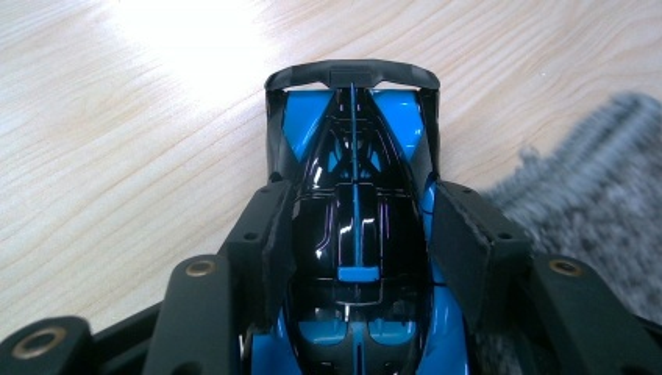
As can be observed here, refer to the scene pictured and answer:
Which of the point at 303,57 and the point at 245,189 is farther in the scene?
the point at 303,57

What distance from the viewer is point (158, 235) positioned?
13.6 centimetres

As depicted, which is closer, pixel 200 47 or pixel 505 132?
pixel 505 132

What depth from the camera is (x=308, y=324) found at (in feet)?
0.276

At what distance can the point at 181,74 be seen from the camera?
0.181 m

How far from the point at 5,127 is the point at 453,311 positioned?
213 millimetres

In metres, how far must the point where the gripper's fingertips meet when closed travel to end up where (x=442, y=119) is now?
0.080

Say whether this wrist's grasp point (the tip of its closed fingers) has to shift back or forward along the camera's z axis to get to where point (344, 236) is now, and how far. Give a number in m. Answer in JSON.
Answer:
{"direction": "back", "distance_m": 0.027}

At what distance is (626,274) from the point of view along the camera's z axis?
128mm

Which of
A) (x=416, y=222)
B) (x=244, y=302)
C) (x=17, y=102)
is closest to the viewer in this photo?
(x=244, y=302)

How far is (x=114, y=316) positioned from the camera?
0.398ft

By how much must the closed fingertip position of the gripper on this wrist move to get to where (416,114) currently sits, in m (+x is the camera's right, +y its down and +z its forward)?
(0.019, -0.032, 0.002)

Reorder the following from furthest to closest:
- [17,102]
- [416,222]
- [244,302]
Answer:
[17,102]
[416,222]
[244,302]

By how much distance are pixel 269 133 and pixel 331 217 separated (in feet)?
0.138

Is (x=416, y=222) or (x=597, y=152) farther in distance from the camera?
(x=597, y=152)

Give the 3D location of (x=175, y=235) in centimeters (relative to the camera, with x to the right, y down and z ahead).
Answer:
(-6.3, 1.9, 13.6)

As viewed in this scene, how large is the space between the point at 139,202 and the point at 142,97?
62mm

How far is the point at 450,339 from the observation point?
0.082 metres

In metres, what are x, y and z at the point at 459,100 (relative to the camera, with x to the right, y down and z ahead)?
(0.065, -0.044, 0.171)

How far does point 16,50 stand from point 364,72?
20.2 cm

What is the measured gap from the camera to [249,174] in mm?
150

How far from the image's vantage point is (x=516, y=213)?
0.141 m

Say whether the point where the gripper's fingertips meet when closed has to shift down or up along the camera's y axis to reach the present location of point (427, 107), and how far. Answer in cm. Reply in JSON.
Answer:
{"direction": "up", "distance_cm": 3.6}

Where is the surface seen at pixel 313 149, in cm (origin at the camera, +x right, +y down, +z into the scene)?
(-0.6, -1.2, 10.4)

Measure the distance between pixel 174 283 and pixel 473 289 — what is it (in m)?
0.061

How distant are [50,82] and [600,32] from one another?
309 millimetres

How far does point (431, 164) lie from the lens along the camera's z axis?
105mm
